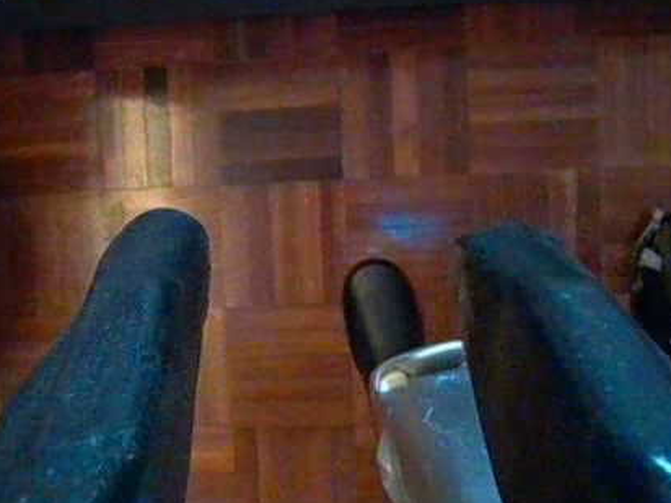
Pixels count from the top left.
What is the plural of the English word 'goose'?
Geese
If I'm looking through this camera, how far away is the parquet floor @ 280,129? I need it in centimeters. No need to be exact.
Around 66 centimetres.
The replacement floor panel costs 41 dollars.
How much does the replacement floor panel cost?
41 dollars
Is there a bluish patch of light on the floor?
Yes, there is.
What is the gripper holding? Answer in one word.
Nothing
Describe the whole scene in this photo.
The camera looks down past dark, rounded gripper parts at a reddish-brown wooden floor laid in a block pattern. A silvery-grey piece with a shiny rim sits near the bottom, and part of a dark object shows at the right edge. The lighting is dim, with a warm patch of light on the left and a small bluish glow on the floor.
